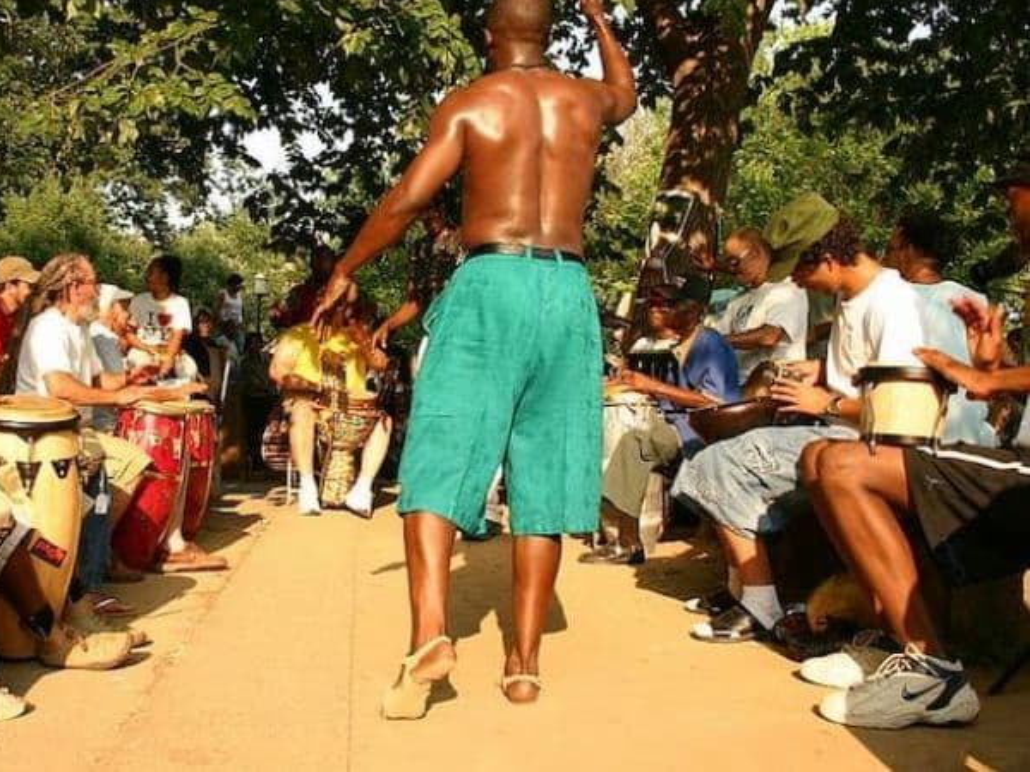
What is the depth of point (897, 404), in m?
4.555
